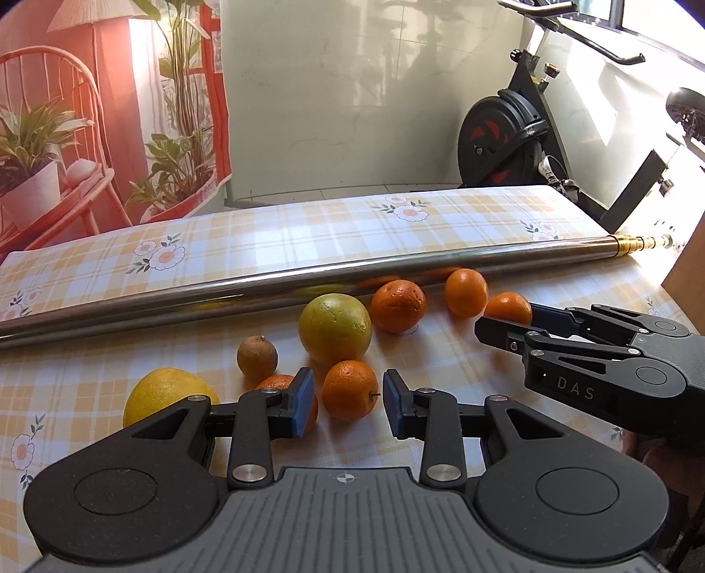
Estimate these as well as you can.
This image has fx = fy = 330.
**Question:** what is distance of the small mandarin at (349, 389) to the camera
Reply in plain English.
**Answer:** Roughly 6.9 in from the viewpoint.

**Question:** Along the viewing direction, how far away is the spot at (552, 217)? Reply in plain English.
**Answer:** The depth is 15.4 in.

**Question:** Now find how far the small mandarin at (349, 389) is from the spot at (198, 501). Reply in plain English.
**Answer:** Roughly 5.1 in.

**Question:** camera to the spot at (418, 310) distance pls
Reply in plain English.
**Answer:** 8.8 in.

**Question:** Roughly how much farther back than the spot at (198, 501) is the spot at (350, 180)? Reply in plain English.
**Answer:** Looks like 52.1 in.

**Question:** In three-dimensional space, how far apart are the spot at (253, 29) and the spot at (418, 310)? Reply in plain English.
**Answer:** 46.3 in or so.

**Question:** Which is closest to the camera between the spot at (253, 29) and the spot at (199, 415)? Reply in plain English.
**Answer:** The spot at (199, 415) is closest.

